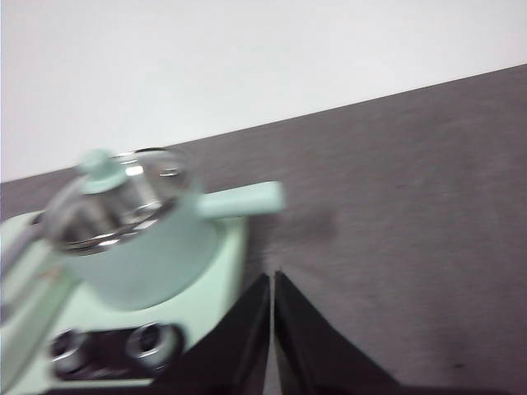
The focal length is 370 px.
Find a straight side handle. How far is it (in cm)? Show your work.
Position in the image: (244, 199)
Opposite edges: (198, 205), (283, 195)
Apparent size = sqrt((283 - 198)**2 + (205 - 195)**2) = 86 px
True size ~ 8.5 cm
Distance = focal length * true size / apparent size = 370 * 8.5 / 86 = 36.6 cm
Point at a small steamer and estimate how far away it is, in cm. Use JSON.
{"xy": [148, 256], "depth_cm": 33.0}
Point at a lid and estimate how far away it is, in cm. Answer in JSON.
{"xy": [124, 193], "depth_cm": 36.1}
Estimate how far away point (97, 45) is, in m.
0.707
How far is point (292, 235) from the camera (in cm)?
46.6
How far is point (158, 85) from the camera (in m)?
0.745
